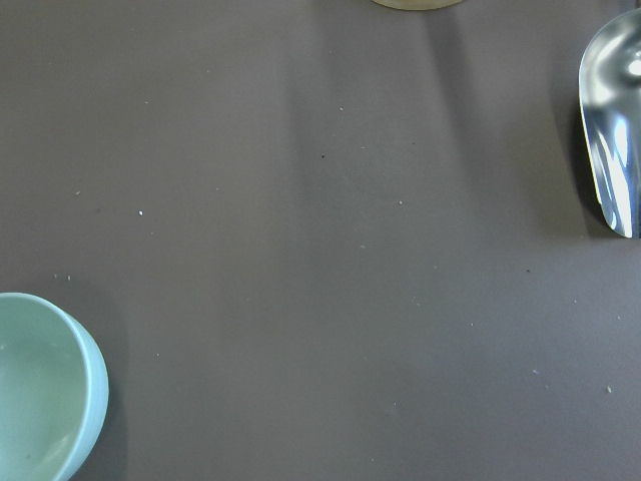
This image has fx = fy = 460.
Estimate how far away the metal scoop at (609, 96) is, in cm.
32.1
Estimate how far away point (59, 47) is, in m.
0.436
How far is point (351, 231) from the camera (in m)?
0.338
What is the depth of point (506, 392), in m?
0.290
